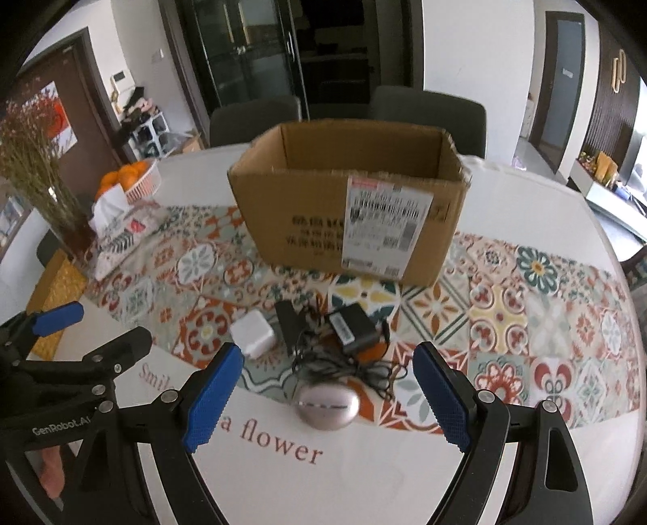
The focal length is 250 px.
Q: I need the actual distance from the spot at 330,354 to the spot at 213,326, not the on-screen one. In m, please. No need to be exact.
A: 0.17 meters.
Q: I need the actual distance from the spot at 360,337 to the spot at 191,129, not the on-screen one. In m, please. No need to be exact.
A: 2.06 meters.
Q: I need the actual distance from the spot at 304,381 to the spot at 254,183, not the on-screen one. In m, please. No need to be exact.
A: 0.21 meters.
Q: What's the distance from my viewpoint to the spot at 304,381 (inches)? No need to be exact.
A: 10 inches.
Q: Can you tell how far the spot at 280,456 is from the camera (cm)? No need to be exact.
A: 21 centimeters.
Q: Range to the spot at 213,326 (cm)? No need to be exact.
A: 30 centimeters.
